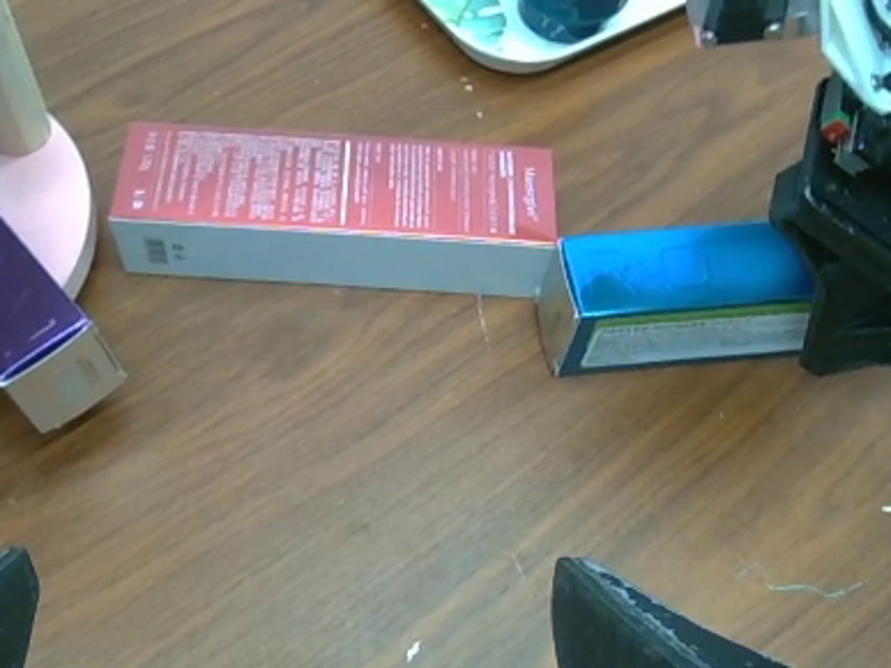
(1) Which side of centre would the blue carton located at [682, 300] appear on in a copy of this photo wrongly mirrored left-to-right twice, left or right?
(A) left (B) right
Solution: (B) right
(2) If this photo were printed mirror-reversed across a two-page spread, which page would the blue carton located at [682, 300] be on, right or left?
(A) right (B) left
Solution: (B) left
